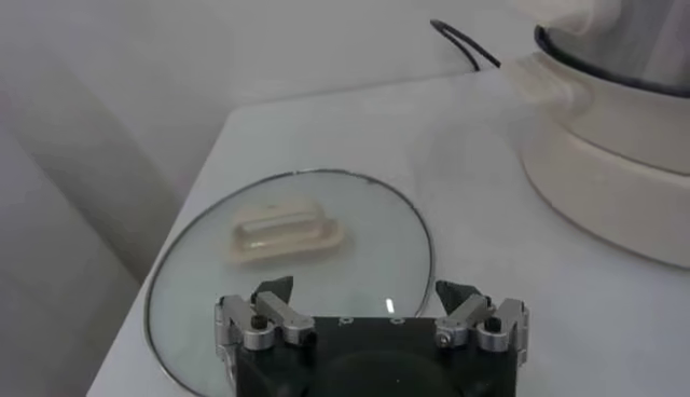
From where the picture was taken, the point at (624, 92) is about 24 cm away.
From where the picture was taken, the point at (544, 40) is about 31 cm away.
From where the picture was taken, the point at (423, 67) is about 63 cm away.
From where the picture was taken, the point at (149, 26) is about 57 cm away.
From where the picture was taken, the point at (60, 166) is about 73 cm away.
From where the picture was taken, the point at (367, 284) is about 33 cm away.
